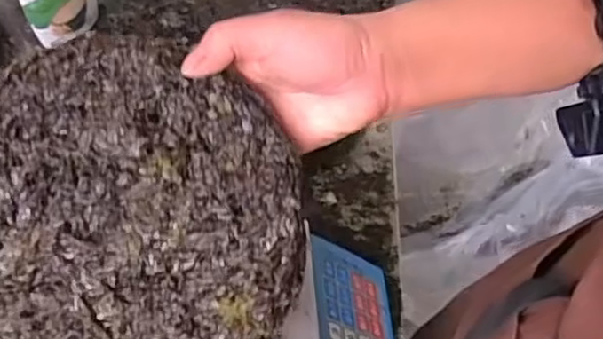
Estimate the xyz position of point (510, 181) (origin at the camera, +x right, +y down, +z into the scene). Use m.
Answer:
(0.319, 0.021, 1.074)

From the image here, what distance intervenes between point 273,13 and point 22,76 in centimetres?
13.4

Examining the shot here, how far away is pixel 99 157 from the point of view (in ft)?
1.092

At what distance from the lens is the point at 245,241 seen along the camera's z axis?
351 millimetres

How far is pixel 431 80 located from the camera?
1.207 ft

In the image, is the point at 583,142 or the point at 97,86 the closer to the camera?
the point at 97,86

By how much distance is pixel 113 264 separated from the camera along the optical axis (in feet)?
1.133

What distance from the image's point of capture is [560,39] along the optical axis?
0.366 m

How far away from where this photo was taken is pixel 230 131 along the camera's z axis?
0.340 metres

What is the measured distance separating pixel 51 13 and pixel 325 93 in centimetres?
56.9

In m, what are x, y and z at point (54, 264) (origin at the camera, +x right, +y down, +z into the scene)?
(-0.137, 0.052, 0.342)

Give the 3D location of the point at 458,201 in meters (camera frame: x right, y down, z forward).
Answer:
(0.317, 0.069, 1.400)

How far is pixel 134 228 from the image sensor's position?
342mm

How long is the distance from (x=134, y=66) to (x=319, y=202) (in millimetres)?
436

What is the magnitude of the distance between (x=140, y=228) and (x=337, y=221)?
0.403m

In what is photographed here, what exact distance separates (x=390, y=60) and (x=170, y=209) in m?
0.141

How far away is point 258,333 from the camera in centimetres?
36.4

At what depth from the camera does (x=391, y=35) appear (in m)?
0.353

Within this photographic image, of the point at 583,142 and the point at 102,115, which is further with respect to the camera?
the point at 583,142

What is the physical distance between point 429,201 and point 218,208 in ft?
3.589
